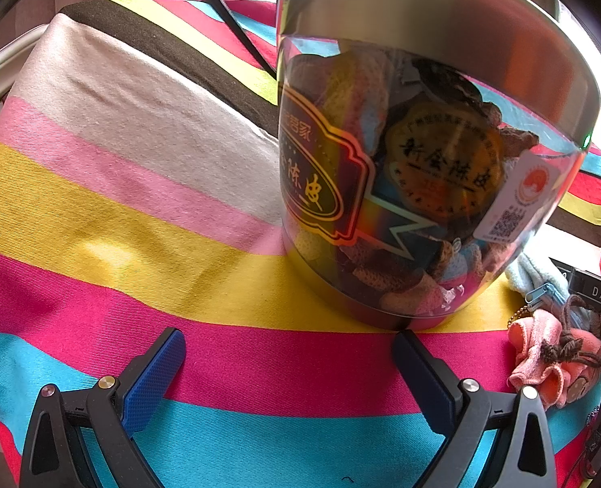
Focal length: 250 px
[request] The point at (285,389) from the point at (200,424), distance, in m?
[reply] Around 0.041 meters.
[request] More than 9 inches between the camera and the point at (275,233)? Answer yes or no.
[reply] No.
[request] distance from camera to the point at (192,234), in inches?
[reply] Around 4.8 inches.
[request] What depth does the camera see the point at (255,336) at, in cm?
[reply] Around 10.8 centimeters.
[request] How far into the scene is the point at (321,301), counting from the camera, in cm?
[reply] Around 11.9 centimeters.
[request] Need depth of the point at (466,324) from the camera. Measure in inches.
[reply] Around 4.5 inches.
